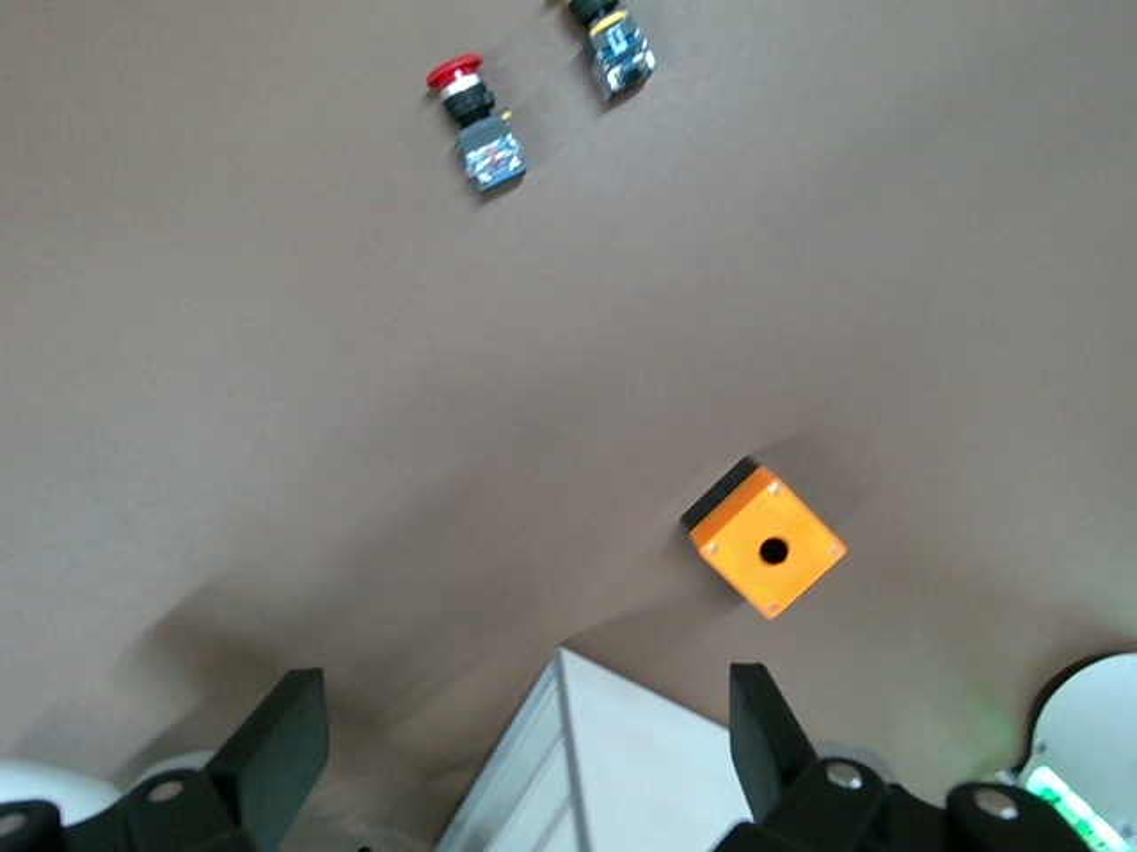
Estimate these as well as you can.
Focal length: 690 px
Moving the red-capped button horizontally to reach the orange box @ (752, 528): right or left? Answer in JSON. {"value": "right"}
Fingers open to 0.048 metres. Is the orange box @ (752, 528) too wide for them? Answer in JSON. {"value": true}
Toward the red-capped button, does the orange box @ (752, 528) need to move up or down in the image? Answer in JSON. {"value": "up"}
